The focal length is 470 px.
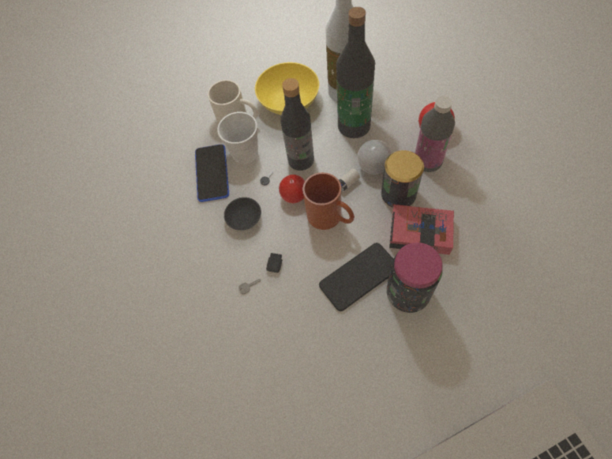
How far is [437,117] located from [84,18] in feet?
3.468

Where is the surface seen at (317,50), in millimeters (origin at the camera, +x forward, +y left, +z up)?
(1201, -30, 460)

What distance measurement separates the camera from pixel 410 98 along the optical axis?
1106mm

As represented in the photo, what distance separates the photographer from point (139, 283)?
3.084 ft

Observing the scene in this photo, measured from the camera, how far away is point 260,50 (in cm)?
121.6

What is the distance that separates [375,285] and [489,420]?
0.969ft

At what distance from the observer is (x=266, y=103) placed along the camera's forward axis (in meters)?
1.109

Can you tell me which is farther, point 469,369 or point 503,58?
point 503,58

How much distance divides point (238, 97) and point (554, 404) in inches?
33.20

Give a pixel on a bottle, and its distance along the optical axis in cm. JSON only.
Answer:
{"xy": [296, 128], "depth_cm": 90.9}

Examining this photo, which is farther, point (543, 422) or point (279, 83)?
point (279, 83)

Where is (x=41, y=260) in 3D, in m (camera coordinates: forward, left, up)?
(0.981, 0.556, -0.065)

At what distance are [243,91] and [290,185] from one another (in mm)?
345

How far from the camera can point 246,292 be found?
2.996 ft

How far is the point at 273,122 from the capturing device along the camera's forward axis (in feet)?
3.622

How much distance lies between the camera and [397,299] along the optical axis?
833mm

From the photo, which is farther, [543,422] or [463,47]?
[463,47]

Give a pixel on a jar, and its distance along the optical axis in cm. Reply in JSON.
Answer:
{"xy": [414, 277], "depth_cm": 75.3}

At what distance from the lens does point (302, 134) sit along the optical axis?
0.929 meters

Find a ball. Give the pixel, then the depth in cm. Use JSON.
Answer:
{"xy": [373, 156], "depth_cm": 95.8}
